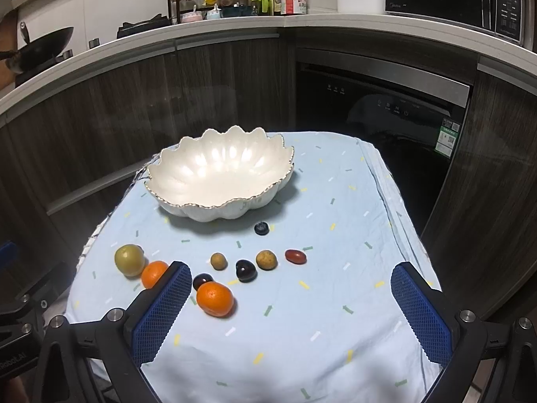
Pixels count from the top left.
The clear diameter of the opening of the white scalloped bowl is 0.270 meters.
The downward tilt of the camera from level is 38°.
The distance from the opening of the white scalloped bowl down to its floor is 0.060 meters.
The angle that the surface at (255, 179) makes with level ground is 3°.
